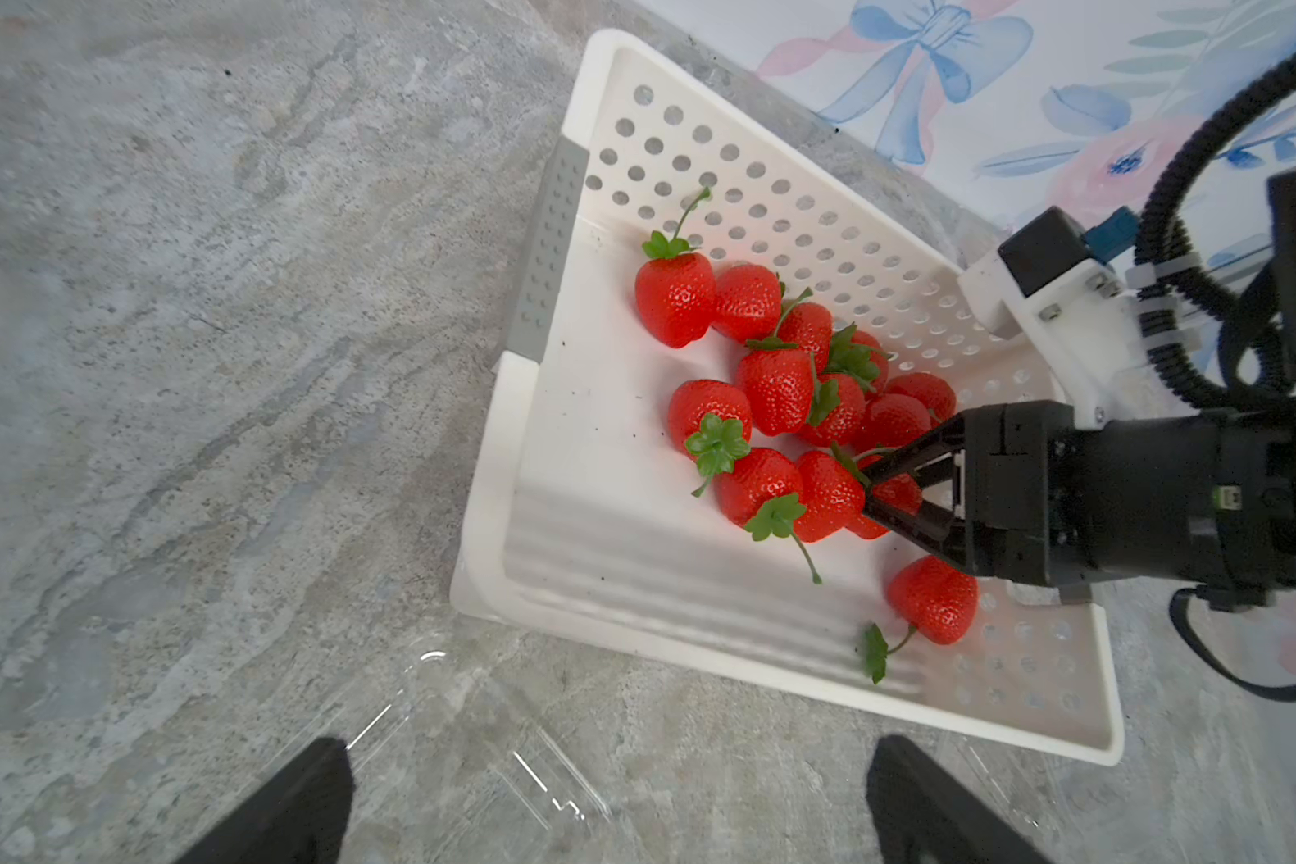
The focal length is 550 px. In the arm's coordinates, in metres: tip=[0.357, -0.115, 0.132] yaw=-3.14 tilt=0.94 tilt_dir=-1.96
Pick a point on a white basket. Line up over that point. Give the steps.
White basket: at (595, 557)
Where the gripper would land: (458, 716)
Error right in the picture ≈ 0.051 m
Error up in the picture ≈ 0.057 m
Picture right, in the arm's axes = (cos(yaw), sin(yaw)) = (cos(-3.14), sin(-3.14)) = (-1.000, -0.002)
Picture up, in the arm's axes = (-sin(yaw), cos(yaw)) = (0.002, -1.000)
Move = error right × picture right + error up × picture up = 0.051 × (-1.000, -0.002) + 0.057 × (0.002, -1.000) = (-0.051, -0.057) m
Target = tip + move = (0.357, -0.115) + (-0.051, -0.057) = (0.306, -0.172) m
Length of the move = √((-0.051)² + (-0.057)²) = 0.076 m
Lined up to begin with (within 0.02 m)? 0.076 ≥ 0.02, so no
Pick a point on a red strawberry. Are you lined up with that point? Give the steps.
Red strawberry: at (748, 304)
Where the gripper would land: (458, 716)
Error right in the picture ≈ 0.119 m
Error up in the picture ≈ 0.176 m
Picture right, in the arm's axes = (cos(yaw), sin(yaw)) = (cos(-3.14), sin(-3.14)) = (-1.000, -0.002)
Picture up, in the arm's axes = (-sin(yaw), cos(yaw)) = (0.002, -1.000)
Move = error right × picture right + error up × picture up = 0.119 × (-1.000, -0.002) + 0.176 × (0.002, -1.000) = (-0.119, -0.176) m
Target = tip + move = (0.357, -0.115) + (-0.119, -0.176) = (0.238, -0.291) m
Length of the move = √((-0.119)² + (-0.176)²) = 0.212 m
Lined up (within 0.02 m)? 0.212 ≥ 0.02, so no
